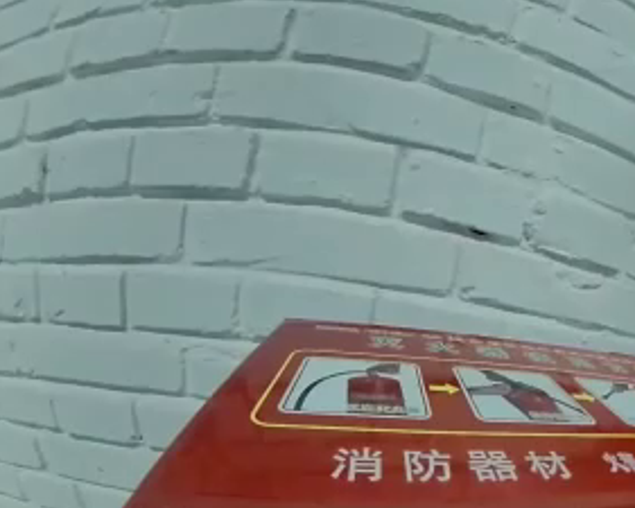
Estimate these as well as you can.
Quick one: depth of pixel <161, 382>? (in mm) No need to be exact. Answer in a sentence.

I'd estimate 335 millimeters.

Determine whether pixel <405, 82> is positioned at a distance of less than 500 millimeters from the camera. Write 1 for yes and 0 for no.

1

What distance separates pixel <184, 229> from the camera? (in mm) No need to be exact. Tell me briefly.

Close to 329 millimeters.

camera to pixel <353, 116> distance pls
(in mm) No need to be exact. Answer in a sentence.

It's roughly 306 millimeters from the lens.

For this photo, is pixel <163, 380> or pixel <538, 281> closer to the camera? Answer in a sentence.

It's pixel <538, 281>.

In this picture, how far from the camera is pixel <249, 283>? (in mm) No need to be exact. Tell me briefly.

Depth: 319 millimeters.

